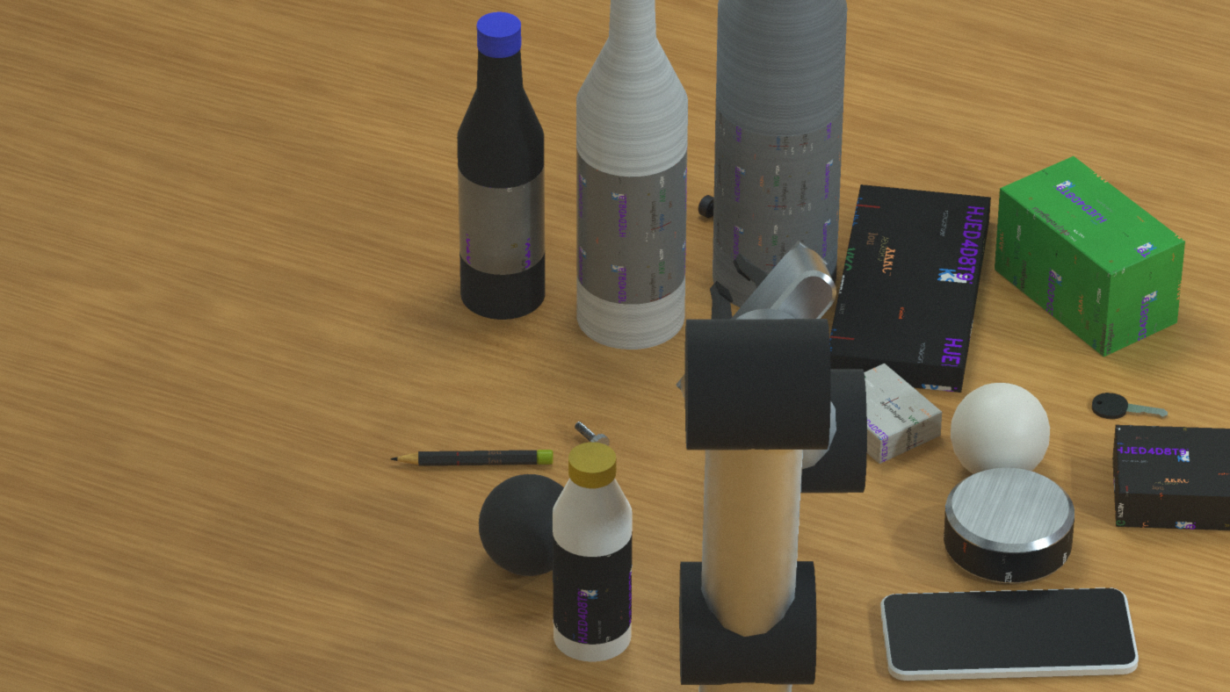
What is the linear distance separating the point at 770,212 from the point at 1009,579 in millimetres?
336

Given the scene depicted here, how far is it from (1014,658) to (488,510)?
35.4 centimetres

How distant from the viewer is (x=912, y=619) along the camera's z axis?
10.070 ft

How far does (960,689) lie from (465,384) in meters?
0.45

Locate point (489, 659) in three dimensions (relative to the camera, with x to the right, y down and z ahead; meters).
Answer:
(-0.081, 0.202, 3.050)

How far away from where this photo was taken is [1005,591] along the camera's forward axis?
3091 mm

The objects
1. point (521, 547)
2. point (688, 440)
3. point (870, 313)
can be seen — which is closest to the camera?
point (688, 440)

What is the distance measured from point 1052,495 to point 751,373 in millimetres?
496

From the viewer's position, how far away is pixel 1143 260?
3262 millimetres

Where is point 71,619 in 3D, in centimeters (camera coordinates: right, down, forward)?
(-35.3, 17.8, 307.9)

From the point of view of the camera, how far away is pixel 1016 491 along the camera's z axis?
10.264 ft

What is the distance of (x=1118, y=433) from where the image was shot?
3182mm

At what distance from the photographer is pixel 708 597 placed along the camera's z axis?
2.84 metres

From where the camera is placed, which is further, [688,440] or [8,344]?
[8,344]

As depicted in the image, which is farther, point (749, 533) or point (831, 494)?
point (831, 494)

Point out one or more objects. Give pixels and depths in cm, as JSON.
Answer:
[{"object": "bottle", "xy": [592, 558], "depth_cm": 299.4}, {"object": "box", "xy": [897, 415], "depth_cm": 320.9}]

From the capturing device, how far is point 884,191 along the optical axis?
3.41m

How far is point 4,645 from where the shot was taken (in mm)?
3059
